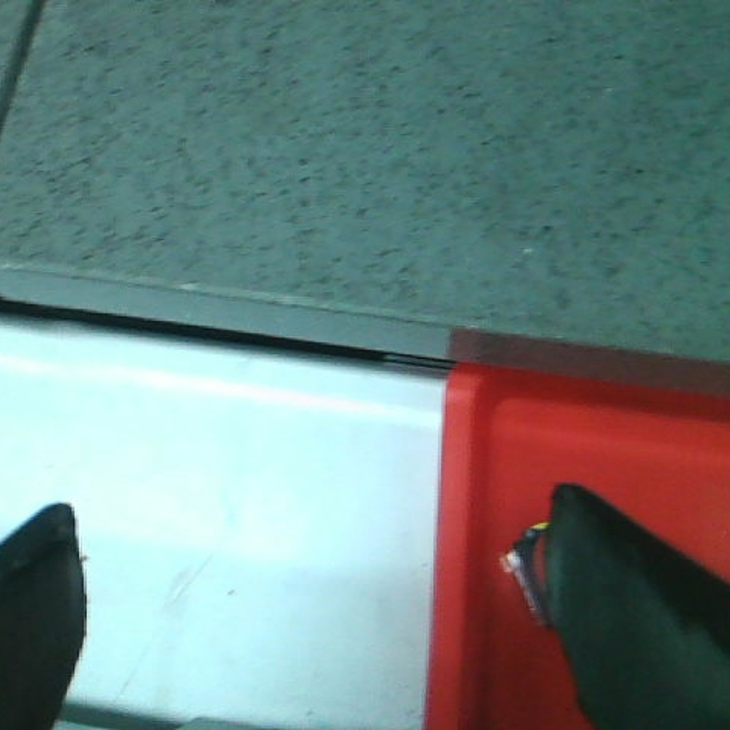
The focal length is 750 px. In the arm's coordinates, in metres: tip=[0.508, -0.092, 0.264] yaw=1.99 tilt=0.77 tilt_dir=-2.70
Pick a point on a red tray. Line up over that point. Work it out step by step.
Red tray: at (700, 467)
Spot straight below the gripper: (337, 631)
Offset right in the picture ≈ 0.166 m
Offset up in the picture ≈ 0.067 m
Picture right, in the arm's axes = (cos(yaw), sin(yaw)) = (cos(1.99), sin(1.99)) = (-0.407, 0.913)
Picture up, in the arm's axes = (-sin(yaw), cos(yaw)) = (-0.913, -0.407)
Move = offset right * picture right + offset up * picture up = 0.166 * (-0.407, 0.913) + 0.067 * (-0.913, -0.407) = (-0.129, 0.124) m
Target = tip + move = (0.508, -0.092) + (-0.129, 0.124) = (0.379, 0.032) m
Distance to move = sqrt((-0.129)^2 + 0.124^2) = 0.179 m
Lined up to begin with (within 0.02 m)? 0.179 >= 0.02, so no
